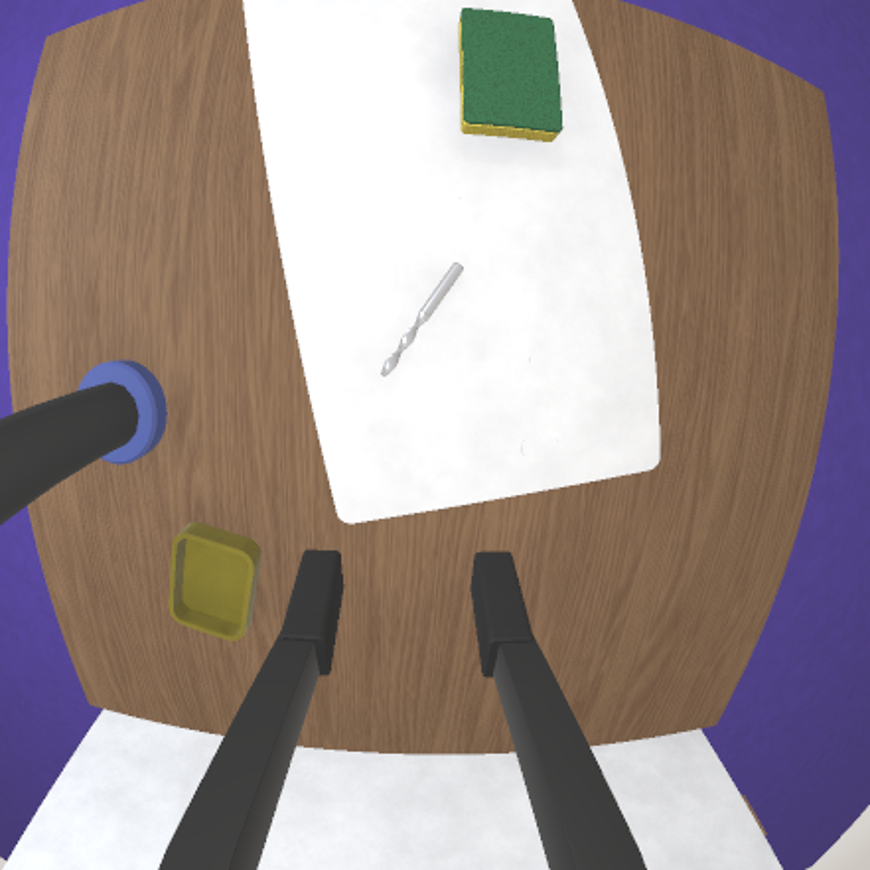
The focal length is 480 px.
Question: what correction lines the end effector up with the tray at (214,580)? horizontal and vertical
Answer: left: 0.183 metres, then down: 0.213 metres

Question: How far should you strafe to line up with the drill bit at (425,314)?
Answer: right: 0.012 metres

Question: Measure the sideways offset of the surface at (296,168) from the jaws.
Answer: left: 0.088 metres

